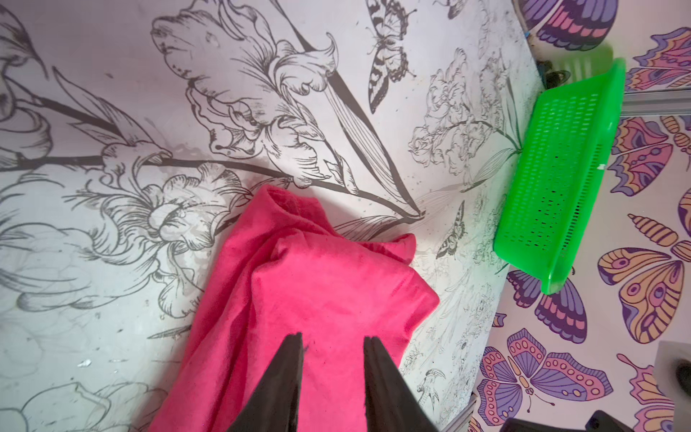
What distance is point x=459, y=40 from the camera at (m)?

About 0.254 metres

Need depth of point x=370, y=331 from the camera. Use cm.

About 22.4 centimetres

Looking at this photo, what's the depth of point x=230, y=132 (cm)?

About 13.8 centimetres

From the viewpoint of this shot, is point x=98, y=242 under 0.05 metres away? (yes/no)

No

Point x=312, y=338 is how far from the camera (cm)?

About 18.2 centimetres

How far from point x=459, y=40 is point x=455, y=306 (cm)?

About 36.6 centimetres

